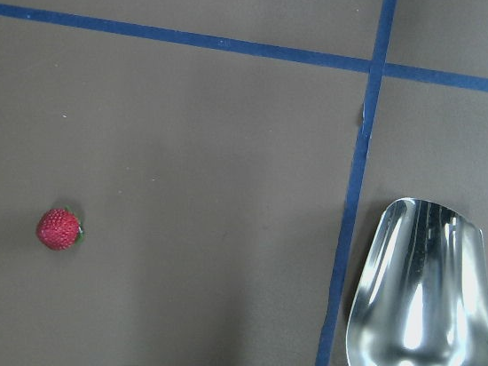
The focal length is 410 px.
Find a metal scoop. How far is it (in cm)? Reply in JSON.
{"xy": [421, 308], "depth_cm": 29.6}
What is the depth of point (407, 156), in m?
0.315
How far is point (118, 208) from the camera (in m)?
0.336
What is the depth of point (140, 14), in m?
0.334
